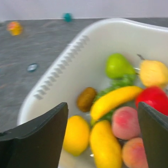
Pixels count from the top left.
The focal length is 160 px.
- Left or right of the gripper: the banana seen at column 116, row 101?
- Right
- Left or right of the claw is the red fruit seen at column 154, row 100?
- Right
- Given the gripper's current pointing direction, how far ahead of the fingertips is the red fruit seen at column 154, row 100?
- 0.098 m
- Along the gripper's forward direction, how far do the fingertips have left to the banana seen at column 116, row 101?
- 0.115 m
